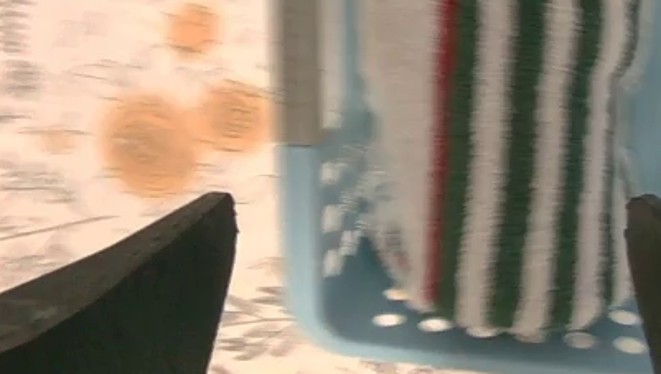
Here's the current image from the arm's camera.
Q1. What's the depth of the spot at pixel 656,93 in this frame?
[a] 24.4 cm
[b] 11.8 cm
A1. a

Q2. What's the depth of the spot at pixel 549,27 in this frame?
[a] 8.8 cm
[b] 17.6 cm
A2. b

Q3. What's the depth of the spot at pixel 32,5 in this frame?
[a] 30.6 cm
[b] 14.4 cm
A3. a

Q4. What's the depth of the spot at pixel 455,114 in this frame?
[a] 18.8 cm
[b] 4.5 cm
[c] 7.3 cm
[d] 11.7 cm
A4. a

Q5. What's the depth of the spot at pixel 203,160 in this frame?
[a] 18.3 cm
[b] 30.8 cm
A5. b

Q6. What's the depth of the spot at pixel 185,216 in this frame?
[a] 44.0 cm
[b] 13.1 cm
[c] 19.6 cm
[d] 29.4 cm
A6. b

